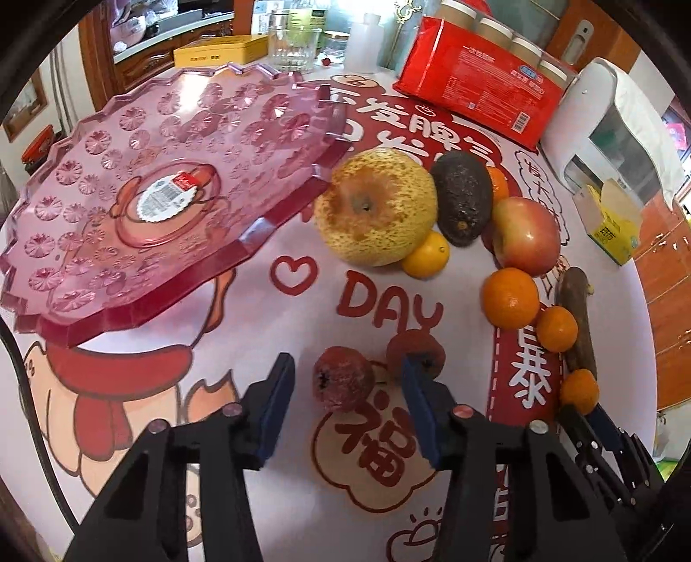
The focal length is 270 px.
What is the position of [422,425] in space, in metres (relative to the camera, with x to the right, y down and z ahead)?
(0.026, 0.044, 0.078)

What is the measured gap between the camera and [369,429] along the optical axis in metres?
0.134

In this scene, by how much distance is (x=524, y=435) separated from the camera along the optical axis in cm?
5.9

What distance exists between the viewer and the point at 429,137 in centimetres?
28.0

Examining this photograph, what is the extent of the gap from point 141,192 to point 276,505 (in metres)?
0.252

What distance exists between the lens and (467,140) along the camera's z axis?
0.304 m

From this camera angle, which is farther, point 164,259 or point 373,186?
point 164,259

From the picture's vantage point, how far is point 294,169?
5.41 inches

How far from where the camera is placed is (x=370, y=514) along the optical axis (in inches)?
4.38

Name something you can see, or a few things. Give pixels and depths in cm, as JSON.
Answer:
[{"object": "small yellow citrus", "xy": [426, 255], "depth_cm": 15.4}]

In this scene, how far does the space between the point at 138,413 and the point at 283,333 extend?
4.17 inches

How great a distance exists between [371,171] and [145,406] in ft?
0.593

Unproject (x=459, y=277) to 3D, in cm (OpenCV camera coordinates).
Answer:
(8.8, -1.2, 19.0)

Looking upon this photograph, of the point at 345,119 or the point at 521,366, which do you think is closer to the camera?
the point at 345,119

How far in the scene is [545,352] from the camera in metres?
0.177

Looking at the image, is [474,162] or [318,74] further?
[318,74]

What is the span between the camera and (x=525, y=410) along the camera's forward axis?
0.152 m

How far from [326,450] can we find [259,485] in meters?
0.043
